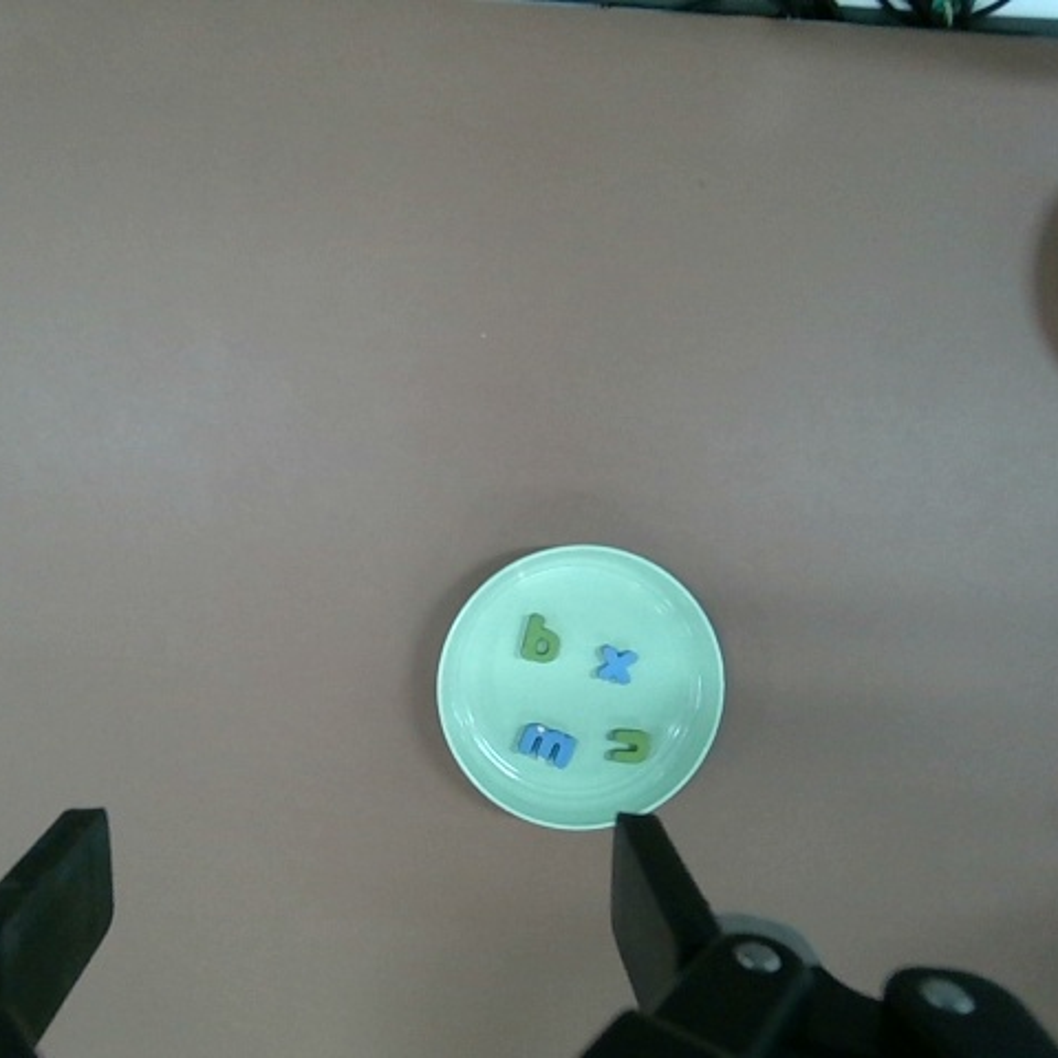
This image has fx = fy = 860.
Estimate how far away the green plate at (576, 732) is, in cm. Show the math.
Real size ~ 19.9 cm
Edge pixels: (580, 545), (580, 827)
Apparent size = 827 - 545 = 282 px
Depth = focal length * real size / apparent size = 860 * 19.9 / 282 = 60.7 cm
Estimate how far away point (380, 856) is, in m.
0.62
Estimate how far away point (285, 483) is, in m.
0.61
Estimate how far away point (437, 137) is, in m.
0.60
